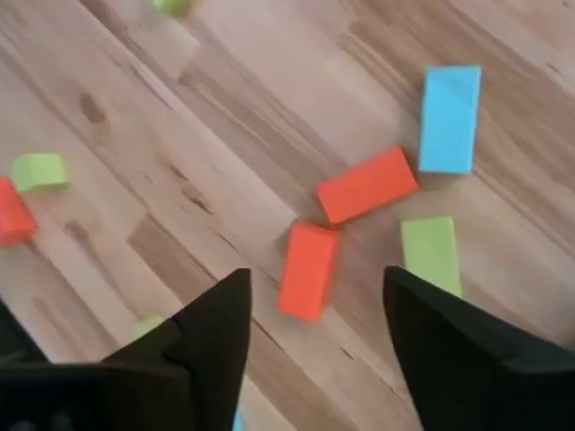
you're the gripper. is the light blue block at (452, 87) less than 42 cm from your fingertips?
[A] No [B] Yes
B
In the approach direction, what's the distance between the fingertips and the red-orange bar at (377, 181)?
[A] 14.1 cm [B] 25.7 cm [C] 46.7 cm
A
What's the left-right separation from the fingertips to the lime green block at (430, 255)?
[A] right by 7.3 cm [B] left by 7.3 cm
A
Work out how far left or right the red-orange bar at (377, 181) is from the claw.
[A] right by 4.7 cm [B] left by 4.7 cm
A
What's the remaining forward stroke to the lime green block at (430, 255)?
[A] 3.0 cm [B] 5.7 cm [C] 10.6 cm
C
